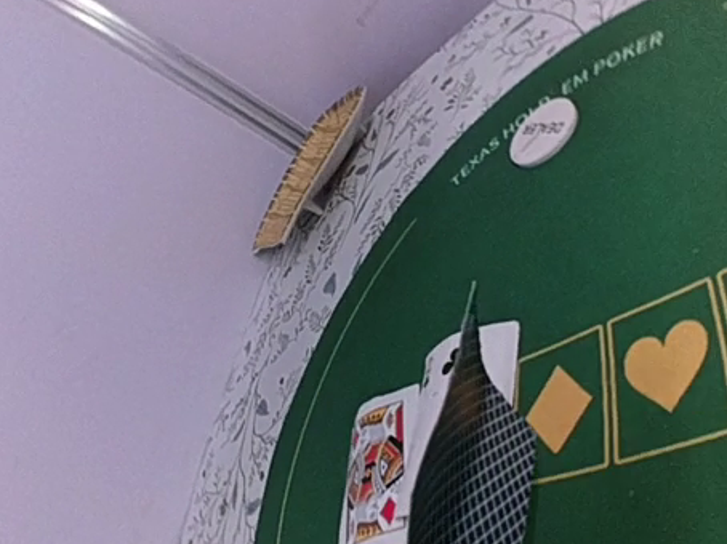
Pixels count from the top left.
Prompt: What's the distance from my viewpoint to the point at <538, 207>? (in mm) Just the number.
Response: 256

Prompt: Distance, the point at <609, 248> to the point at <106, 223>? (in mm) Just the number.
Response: 527

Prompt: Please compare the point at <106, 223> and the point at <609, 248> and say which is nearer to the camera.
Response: point at <609, 248>

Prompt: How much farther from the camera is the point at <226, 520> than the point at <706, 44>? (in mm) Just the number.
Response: 190

